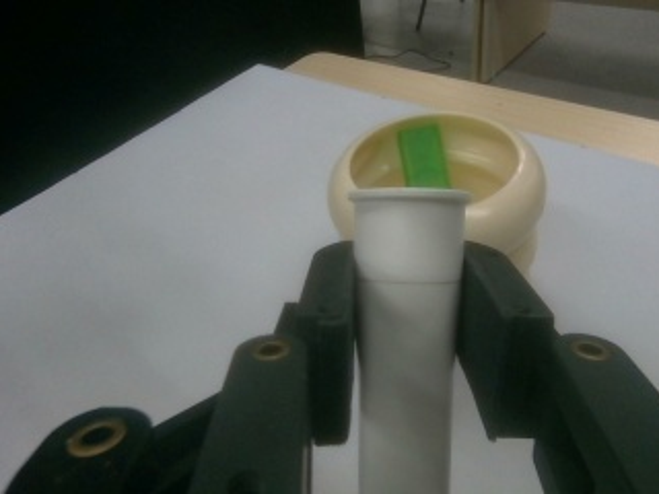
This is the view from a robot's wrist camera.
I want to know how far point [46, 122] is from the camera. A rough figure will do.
I'd estimate 77 centimetres.
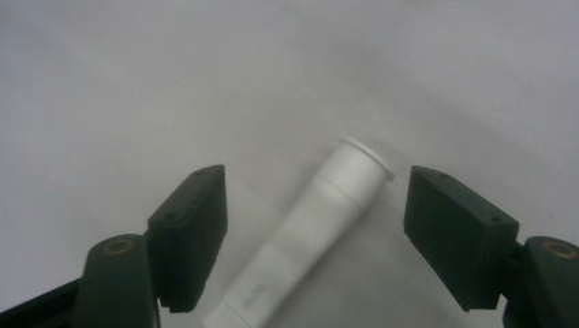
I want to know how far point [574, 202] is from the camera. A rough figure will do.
I'd estimate 12 centimetres.
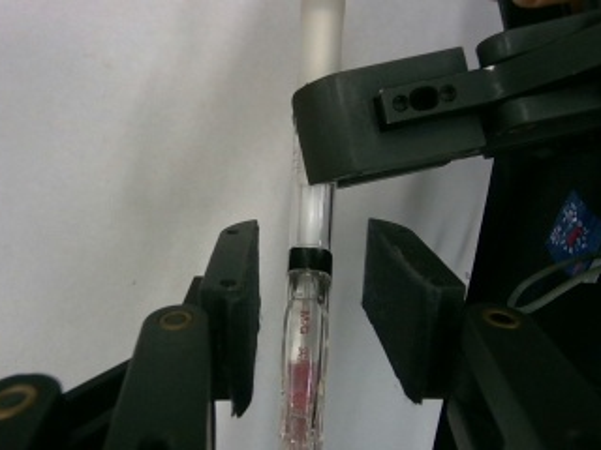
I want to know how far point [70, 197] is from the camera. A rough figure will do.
I'd estimate 15 centimetres.
